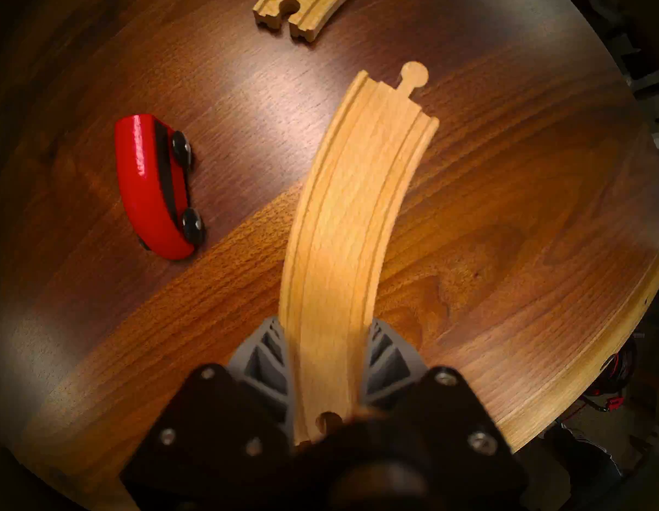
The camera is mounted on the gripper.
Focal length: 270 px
Prompt: closer one? the red train at column 151, row 184 / the point at column 204, row 319
Response: The red train at column 151, row 184.

Prompt: Report the depth difference of the point at column 260, row 21 with respect to the point at column 120, row 144.
Response: 3.0 cm.

Prompt: Compute the depth of the point at column 107, row 209 in camera coordinates.
Response: 14.4 cm.

Prompt: Please tell me the depth of the point at column 314, row 113 as seen from the camera.
Response: 14.6 cm.

